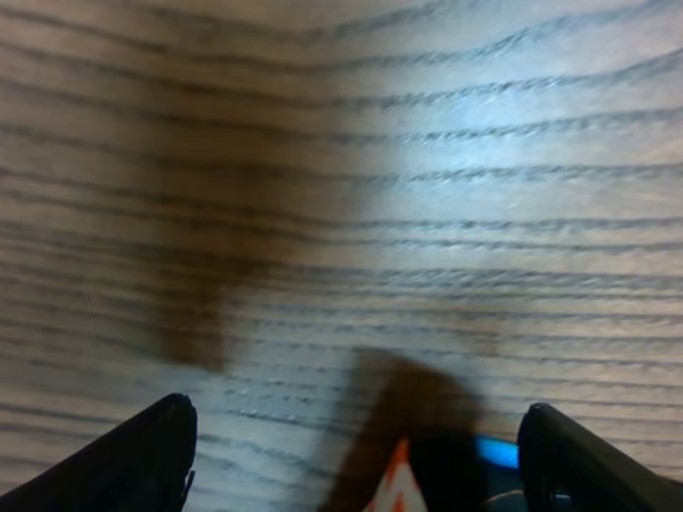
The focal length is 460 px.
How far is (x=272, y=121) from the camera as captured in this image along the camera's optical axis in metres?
0.098

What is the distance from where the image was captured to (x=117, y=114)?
97 millimetres

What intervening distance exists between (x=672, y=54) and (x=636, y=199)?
31 millimetres

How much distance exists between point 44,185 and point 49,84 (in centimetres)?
2.1

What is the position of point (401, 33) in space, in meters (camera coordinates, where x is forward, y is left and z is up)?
(0.094, -0.012, 0.046)

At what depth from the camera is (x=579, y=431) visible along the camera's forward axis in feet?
0.248

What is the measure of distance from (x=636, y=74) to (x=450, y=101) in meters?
0.041

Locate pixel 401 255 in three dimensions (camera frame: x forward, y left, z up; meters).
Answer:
(0.105, -0.014, 0.000)

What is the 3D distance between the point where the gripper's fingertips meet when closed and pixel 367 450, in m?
0.027

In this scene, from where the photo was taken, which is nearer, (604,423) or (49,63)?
(49,63)

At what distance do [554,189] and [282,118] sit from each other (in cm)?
6.2

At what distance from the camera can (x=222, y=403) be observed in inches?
4.46

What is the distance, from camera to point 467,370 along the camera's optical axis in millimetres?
112

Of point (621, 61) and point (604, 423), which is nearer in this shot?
point (621, 61)

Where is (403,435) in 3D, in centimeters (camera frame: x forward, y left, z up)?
(11.6, -1.6, -4.5)

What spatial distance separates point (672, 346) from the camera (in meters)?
0.111

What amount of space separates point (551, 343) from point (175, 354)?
90 millimetres

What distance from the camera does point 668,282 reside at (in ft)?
0.351

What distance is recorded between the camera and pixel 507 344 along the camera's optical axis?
110mm

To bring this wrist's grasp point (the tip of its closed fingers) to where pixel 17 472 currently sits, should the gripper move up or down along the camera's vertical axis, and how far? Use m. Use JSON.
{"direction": "down", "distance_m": 0.020}

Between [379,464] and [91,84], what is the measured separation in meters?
0.109

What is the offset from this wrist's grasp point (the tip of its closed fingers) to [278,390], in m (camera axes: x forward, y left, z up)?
(0.018, 0.018, 0.001)

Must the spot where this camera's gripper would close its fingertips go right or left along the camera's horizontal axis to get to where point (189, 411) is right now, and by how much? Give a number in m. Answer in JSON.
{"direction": "left", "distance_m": 0.034}

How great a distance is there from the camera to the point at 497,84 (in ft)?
0.315
